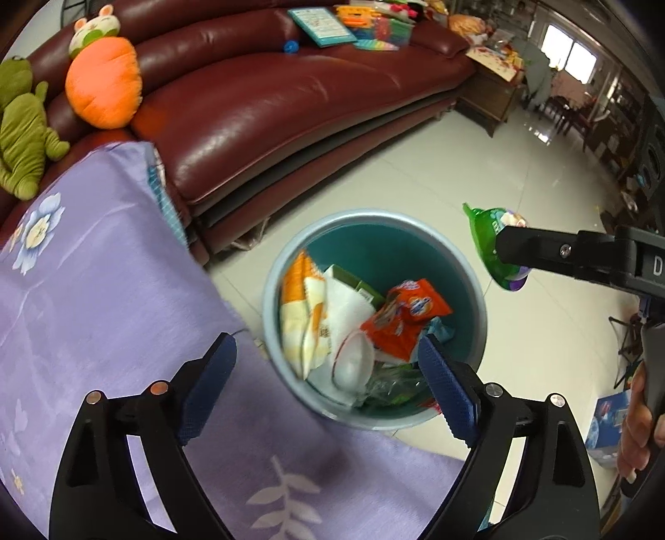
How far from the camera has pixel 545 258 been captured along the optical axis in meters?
0.082

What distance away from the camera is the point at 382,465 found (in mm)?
155

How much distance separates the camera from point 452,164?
1.057 metres

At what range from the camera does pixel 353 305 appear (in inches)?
12.03

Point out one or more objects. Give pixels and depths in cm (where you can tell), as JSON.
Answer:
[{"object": "bin", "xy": [477, 299], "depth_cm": 24.3}, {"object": "orange snack wrapper", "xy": [409, 316]}]

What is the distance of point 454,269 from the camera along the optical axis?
0.274 m

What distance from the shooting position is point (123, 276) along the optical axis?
0.535ft

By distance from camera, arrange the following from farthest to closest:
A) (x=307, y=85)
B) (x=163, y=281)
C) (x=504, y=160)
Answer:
(x=504, y=160) → (x=307, y=85) → (x=163, y=281)

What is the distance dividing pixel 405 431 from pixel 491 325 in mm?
429

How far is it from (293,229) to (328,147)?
0.286m

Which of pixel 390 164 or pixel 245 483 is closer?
pixel 245 483

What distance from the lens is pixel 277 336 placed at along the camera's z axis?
0.706 feet

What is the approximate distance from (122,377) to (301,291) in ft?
0.528

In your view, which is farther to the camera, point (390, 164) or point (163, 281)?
point (390, 164)

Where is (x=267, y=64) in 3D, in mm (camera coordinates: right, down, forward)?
(-176, -627, 577)

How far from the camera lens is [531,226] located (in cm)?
92.1

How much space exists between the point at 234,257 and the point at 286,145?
396 millimetres

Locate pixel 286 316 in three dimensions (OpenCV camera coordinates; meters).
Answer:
(-0.033, 0.038, 0.210)
